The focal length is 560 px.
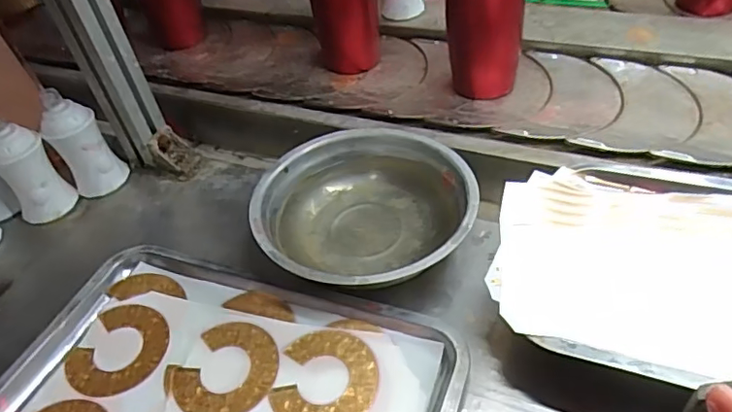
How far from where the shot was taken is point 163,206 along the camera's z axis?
24.48 inches

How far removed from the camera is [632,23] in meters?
0.692

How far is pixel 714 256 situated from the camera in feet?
1.382

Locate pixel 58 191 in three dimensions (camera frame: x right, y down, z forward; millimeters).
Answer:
(-337, -15, 609)

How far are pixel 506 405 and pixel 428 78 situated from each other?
422 mm

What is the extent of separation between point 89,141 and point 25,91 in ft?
0.357

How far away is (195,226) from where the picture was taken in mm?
616

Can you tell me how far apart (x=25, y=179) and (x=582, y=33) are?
2.162 feet

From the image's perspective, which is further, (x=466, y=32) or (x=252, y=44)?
(x=252, y=44)

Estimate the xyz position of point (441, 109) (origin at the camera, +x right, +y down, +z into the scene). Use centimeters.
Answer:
(8.6, -11.0, 63.5)

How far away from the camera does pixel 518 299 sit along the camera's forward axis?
1.313 ft

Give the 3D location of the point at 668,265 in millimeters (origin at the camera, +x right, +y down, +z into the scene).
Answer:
(227, 45, 418)

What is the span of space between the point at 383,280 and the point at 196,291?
0.183 metres

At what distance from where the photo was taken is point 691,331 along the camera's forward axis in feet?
1.239

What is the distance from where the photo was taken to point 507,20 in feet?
1.951

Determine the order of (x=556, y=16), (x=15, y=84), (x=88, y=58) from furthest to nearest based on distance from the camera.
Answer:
(x=556, y=16) → (x=15, y=84) → (x=88, y=58)

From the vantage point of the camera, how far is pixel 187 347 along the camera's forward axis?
46.4cm

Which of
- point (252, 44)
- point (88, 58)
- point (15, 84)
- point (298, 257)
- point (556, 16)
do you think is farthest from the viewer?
point (252, 44)

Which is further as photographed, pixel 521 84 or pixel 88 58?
pixel 521 84

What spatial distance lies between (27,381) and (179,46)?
1.771 ft

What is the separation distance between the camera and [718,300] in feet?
1.297

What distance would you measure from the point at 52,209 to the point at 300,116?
28.9cm

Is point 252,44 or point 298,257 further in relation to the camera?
point 252,44
